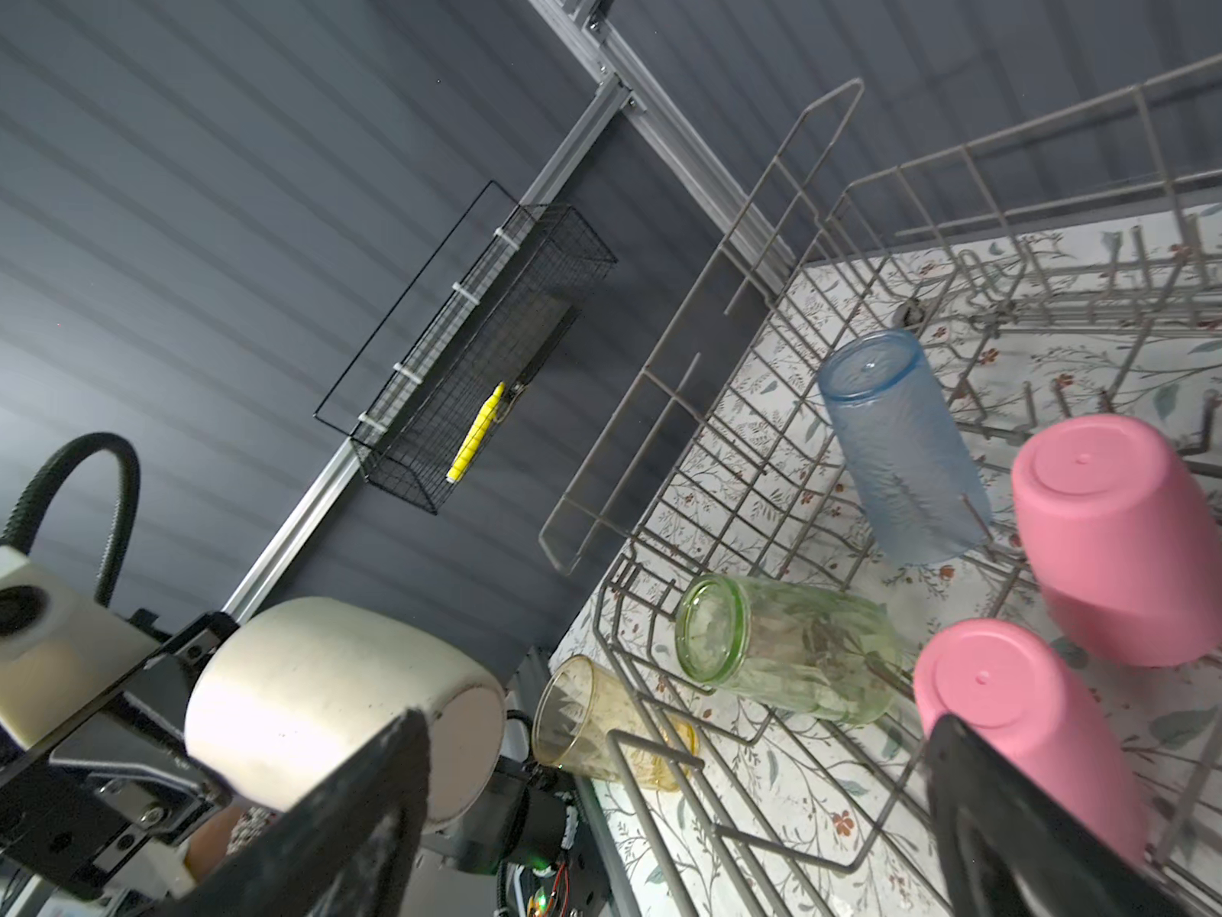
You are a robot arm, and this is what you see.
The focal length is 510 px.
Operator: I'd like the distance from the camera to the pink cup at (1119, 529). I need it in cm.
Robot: 21.6 cm
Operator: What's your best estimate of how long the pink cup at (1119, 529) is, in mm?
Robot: 120 mm
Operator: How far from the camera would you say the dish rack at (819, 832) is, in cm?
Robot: 36.9 cm
